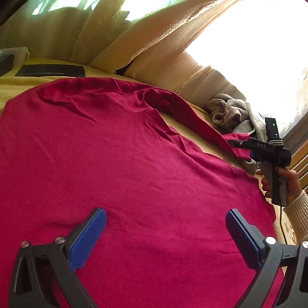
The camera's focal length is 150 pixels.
Prompt: I'd like the distance from the camera to the spot at <122, 231>. Round it. Answer in a sentence.
Response: The spot at <122, 231> sits 11 cm from the camera.

Prompt: Determine the distance from the spot at <158, 148> to the spot at <95, 249>. Round it. Answer in a sentence.
Response: The spot at <95, 249> lies at a distance from the spot at <158, 148> of about 15 cm.

Prompt: how far past the spot at <95, 249> is the spot at <159, 72>, depth-wise
Round it. Answer in a sentence.
Response: The difference in camera distance, the spot at <159, 72> minus the spot at <95, 249>, is 30 cm.

Prompt: Estimate depth: the spot at <138, 166>. Round it. Answer in a sentence.
Response: The distance from the camera to the spot at <138, 166> is 16 cm.

Prompt: How far apart, point to point, are the spot at <138, 166> and the spot at <159, 72>? Round it. Answer in a sentence.
Response: A string stretched from the spot at <138, 166> to the spot at <159, 72> would measure 34 cm.

Prompt: i need the depth for the spot at <158, 148>
Round it. Answer in a sentence.
Response: Along the camera's viewing axis, the spot at <158, 148> is 21 cm out.

Prompt: Estimate depth: the spot at <138, 184>. Round it. Answer in a sentence.
Response: The z-distance from the camera to the spot at <138, 184> is 15 cm.

